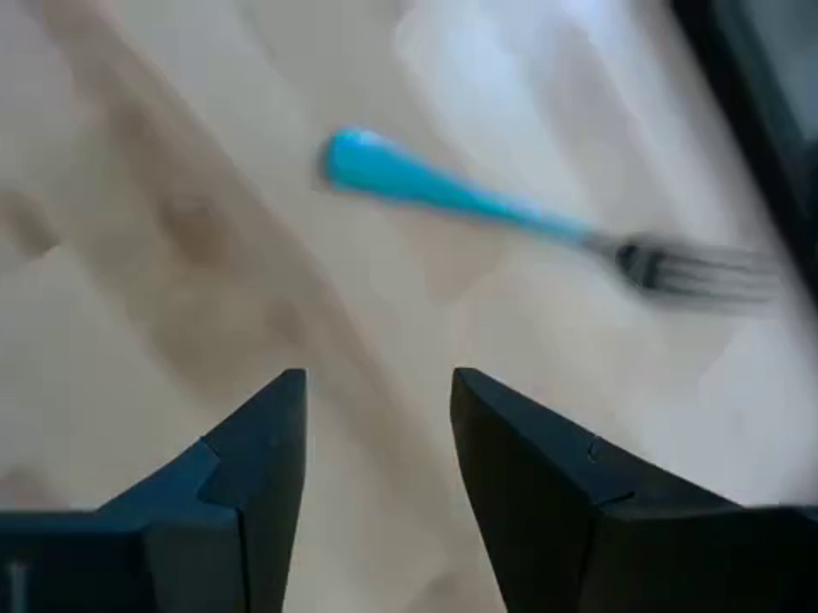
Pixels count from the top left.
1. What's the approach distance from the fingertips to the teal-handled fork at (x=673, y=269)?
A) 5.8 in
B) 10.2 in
A
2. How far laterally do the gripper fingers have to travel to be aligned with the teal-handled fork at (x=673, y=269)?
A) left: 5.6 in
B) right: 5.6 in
B
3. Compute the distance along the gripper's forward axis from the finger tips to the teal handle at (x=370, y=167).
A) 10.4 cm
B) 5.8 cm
A
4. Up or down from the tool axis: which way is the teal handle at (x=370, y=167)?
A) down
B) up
B
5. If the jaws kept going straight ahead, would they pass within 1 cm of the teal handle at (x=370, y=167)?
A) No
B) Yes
A
